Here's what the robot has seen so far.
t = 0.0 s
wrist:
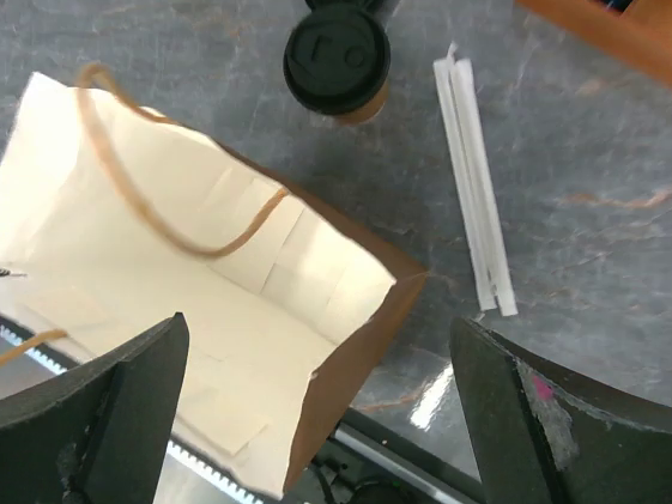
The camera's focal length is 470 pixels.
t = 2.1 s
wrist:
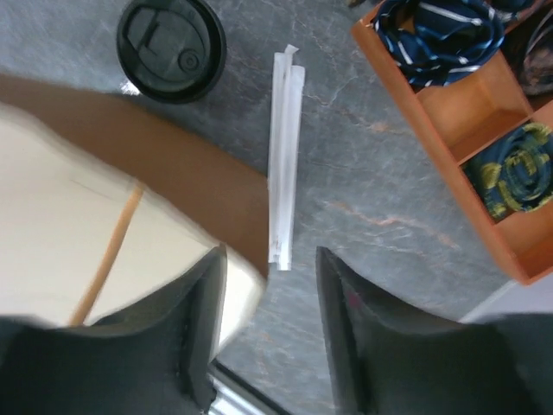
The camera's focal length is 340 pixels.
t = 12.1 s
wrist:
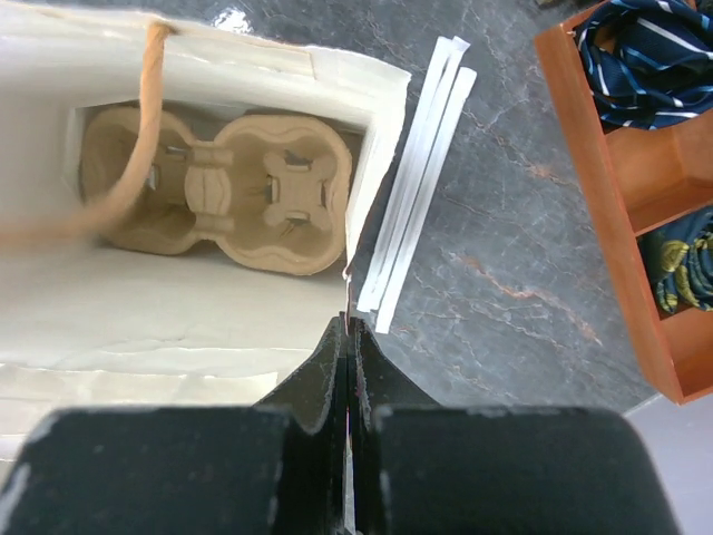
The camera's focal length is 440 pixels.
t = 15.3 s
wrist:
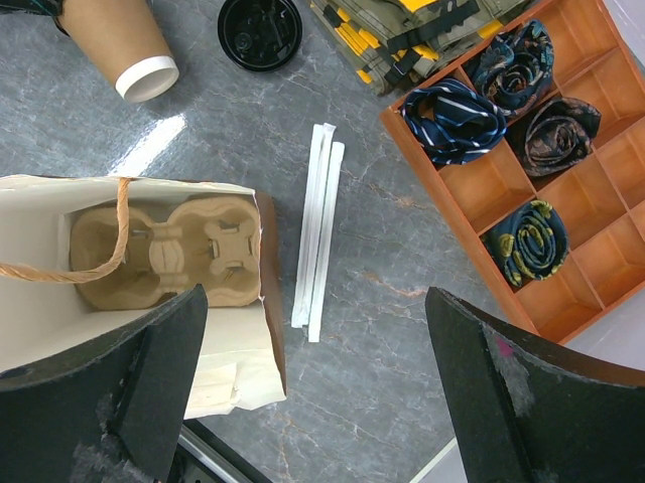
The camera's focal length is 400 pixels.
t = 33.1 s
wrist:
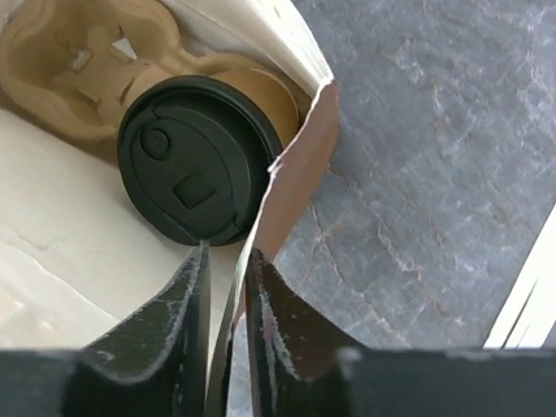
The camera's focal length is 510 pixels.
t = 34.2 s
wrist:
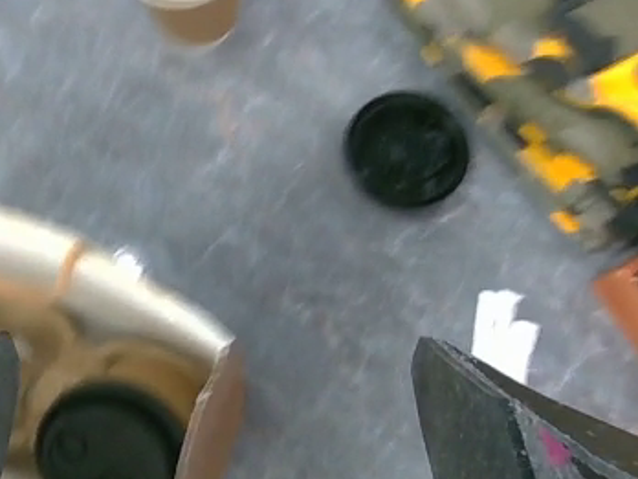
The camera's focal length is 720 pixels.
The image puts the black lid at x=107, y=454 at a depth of 35.9 cm.
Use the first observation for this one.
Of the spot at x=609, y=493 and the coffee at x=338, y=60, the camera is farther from the coffee at x=338, y=60.
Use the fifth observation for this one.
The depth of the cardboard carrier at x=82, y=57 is 32.6 cm.
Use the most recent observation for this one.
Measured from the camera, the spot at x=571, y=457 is 8.9 cm away.
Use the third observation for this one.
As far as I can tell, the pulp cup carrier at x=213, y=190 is 30.5 cm from the camera.
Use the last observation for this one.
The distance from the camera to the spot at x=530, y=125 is 53.9 cm.
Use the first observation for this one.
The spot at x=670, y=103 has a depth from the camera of 40.8 cm.
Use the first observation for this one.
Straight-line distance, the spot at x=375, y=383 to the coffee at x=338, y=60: 29.8 cm.
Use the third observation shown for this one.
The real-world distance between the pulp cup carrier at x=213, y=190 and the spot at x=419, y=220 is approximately 17.7 cm.
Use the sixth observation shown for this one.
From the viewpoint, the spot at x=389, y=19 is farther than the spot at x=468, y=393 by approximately 45.7 cm.
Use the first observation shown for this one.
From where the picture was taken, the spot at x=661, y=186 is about 40.8 cm away.
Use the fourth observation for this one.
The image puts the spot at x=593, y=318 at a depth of 46.6 cm.
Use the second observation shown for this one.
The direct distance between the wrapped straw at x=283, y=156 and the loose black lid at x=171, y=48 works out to 16.8 cm.
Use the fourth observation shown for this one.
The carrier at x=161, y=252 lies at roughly 42.1 cm from the camera.
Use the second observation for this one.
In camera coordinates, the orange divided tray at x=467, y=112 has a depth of 37.1 cm.
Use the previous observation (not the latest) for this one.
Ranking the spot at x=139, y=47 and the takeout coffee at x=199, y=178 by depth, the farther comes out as the spot at x=139, y=47.
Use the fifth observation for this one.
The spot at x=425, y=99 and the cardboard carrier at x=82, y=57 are 23.5 cm apart.
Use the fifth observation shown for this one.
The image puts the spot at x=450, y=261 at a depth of 36.5 cm.
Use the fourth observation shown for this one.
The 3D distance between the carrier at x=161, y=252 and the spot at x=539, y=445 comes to 40.8 cm.
